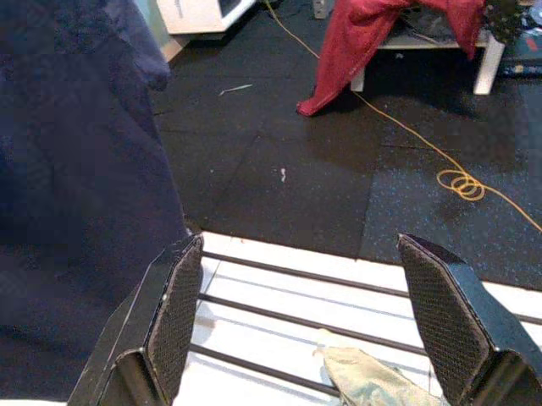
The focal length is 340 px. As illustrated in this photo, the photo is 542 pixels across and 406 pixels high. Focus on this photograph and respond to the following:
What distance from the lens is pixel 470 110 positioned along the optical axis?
3.598ft

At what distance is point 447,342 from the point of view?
81 millimetres

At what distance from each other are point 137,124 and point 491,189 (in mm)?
896

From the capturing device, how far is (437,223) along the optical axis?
855 mm

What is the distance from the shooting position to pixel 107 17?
30.9 cm

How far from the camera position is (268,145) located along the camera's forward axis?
1.17 m

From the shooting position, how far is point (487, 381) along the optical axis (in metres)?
0.07

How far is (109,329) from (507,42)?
3.432 feet

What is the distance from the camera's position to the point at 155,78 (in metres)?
0.36

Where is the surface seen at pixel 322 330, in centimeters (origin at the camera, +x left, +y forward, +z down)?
(-9.6, 66.2, 25.4)

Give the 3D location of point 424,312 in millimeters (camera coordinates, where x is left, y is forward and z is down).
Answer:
(-42, 94, 31)

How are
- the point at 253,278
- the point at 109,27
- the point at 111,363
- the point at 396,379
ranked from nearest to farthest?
1. the point at 111,363
2. the point at 109,27
3. the point at 396,379
4. the point at 253,278

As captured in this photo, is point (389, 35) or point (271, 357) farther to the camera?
point (389, 35)

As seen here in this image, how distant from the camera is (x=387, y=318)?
0.75 m

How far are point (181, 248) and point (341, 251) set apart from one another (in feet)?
2.60

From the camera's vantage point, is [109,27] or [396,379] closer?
[109,27]

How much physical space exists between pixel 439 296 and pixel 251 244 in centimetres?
84.9

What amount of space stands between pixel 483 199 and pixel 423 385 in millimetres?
495

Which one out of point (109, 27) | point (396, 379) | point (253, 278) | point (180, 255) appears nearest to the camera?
point (180, 255)

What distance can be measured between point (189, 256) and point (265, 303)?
0.76m

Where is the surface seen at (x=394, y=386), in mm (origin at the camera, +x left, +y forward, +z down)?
(-206, 575, 318)

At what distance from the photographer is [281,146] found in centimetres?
115.1

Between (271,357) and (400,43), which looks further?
(400,43)
